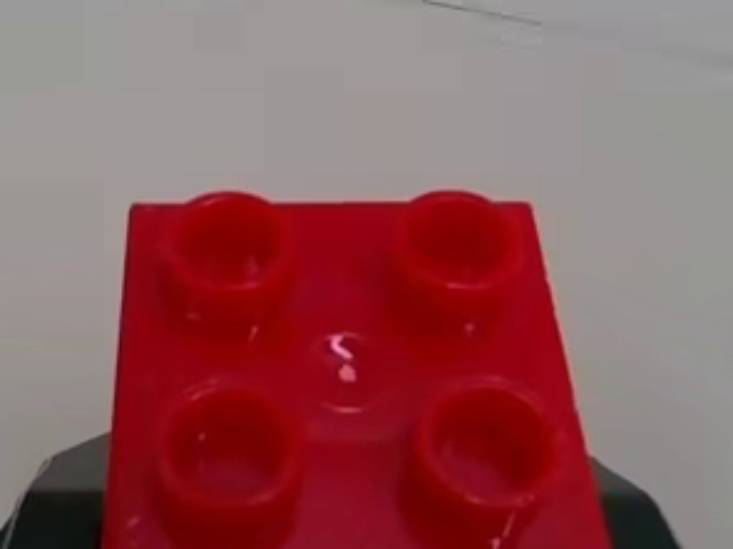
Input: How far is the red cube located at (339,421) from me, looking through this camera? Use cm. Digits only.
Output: 6.7
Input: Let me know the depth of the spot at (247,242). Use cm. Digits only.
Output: 7.5
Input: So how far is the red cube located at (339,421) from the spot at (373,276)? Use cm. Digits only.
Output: 1.3
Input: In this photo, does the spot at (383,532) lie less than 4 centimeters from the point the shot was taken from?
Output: No.
